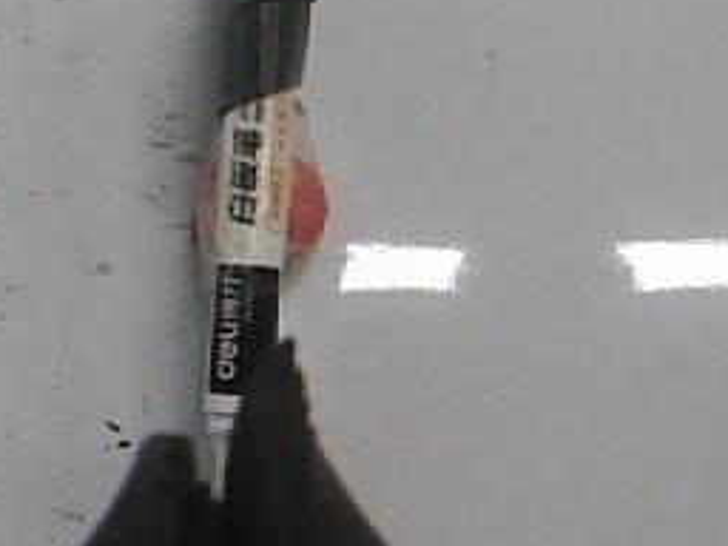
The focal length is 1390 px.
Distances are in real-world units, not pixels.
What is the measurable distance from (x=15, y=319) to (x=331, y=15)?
0.10m

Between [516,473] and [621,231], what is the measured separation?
2.42 inches

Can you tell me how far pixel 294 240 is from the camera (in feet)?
1.02

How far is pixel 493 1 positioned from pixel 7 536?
0.555 feet

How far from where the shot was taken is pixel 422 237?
33.0cm

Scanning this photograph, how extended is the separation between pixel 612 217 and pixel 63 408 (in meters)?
0.14

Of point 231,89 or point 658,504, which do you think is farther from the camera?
point 658,504

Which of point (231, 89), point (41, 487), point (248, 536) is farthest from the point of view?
point (41, 487)

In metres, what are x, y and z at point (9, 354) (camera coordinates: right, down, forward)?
(-0.082, 0.019, 0.320)

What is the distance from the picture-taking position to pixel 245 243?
0.893ft

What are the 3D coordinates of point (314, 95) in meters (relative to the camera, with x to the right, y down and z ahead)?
(-0.012, -0.042, 0.329)

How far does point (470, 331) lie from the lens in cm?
33.0

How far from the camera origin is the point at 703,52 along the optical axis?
0.34 meters

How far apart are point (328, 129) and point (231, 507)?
221 millimetres

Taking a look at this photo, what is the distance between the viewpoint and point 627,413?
332 millimetres

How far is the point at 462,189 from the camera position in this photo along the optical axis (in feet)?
1.09

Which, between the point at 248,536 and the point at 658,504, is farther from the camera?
the point at 658,504

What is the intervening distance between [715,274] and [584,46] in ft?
0.20

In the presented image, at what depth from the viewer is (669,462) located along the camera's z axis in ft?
1.09

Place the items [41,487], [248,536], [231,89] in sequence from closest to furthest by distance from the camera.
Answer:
[248,536]
[231,89]
[41,487]

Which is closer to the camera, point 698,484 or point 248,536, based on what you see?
point 248,536

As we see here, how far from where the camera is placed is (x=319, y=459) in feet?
0.37

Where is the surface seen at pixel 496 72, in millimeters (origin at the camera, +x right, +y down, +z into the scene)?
(31, -48, 334)
